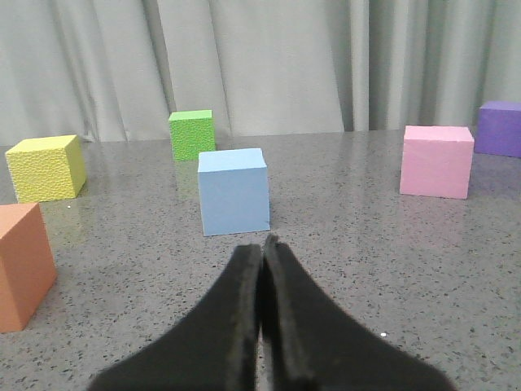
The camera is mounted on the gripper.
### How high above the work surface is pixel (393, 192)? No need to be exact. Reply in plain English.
Relative to the work surface, the height of pixel (393, 192) is 0 millimeters.

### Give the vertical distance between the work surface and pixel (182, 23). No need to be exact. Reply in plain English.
Pixel (182, 23) is 186 millimeters above the work surface.

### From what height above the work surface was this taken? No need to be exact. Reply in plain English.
The camera is 166 millimeters above the work surface.

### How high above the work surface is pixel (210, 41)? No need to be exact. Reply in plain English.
Relative to the work surface, the height of pixel (210, 41) is 157 millimeters.

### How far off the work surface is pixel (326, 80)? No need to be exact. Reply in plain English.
Pixel (326, 80) is 87 millimeters above the work surface.

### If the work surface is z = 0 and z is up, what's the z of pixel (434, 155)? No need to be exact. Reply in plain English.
Relative to the work surface, the height of pixel (434, 155) is 44 millimeters.

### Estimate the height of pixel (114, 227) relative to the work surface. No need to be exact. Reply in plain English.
Relative to the work surface, the height of pixel (114, 227) is 0 millimeters.

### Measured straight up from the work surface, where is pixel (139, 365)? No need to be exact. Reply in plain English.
Relative to the work surface, the height of pixel (139, 365) is 120 millimeters.

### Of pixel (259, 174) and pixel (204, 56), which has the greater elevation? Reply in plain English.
The one that's higher is pixel (204, 56).

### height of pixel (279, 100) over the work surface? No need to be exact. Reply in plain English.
Relative to the work surface, the height of pixel (279, 100) is 56 millimeters.

